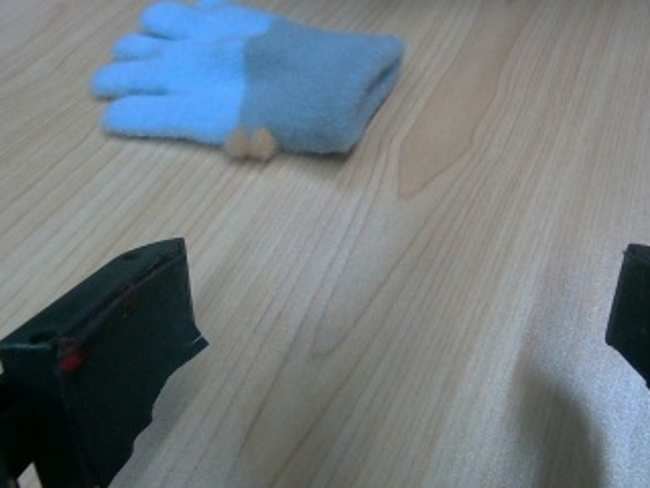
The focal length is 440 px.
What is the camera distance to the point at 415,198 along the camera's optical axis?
0.466 feet

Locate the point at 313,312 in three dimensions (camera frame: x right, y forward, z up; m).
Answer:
(-0.003, 0.124, -0.019)

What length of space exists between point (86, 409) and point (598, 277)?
0.123 meters

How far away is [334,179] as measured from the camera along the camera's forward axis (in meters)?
0.151

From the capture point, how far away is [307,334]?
0.121 meters

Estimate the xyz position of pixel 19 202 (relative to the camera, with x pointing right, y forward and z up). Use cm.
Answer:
(-10.9, 16.6, 1.5)

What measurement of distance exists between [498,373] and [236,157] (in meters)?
0.113

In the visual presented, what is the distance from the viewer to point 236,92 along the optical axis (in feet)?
0.551

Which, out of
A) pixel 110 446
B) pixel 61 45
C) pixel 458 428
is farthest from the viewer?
pixel 61 45

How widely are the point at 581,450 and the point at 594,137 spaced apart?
0.105 meters

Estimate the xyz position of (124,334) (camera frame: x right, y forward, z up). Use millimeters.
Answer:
(-31, 71, -14)

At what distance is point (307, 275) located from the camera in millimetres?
132

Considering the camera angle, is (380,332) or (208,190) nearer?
(380,332)

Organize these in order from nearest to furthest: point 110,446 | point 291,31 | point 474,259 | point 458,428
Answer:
point 110,446 → point 458,428 → point 474,259 → point 291,31

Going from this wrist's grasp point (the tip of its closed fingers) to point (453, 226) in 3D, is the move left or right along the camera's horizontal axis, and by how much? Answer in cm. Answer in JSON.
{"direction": "right", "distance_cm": 2.1}

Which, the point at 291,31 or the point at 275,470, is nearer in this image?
the point at 275,470

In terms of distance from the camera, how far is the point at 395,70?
168 mm

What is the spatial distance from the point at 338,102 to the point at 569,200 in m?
0.081

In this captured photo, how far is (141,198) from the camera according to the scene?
0.159 meters

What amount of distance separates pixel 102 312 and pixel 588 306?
0.375 ft

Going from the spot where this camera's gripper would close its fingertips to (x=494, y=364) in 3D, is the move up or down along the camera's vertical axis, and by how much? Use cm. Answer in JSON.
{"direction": "down", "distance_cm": 2.3}

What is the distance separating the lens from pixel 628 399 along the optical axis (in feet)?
0.327

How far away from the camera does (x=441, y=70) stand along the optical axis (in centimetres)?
17.8

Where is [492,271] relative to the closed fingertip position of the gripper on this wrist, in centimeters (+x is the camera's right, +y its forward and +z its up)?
(3.0, 1.1, 0.0)

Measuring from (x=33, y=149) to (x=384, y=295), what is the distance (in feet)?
0.501

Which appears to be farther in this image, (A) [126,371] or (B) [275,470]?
(B) [275,470]

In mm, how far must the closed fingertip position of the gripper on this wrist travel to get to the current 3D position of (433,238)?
26
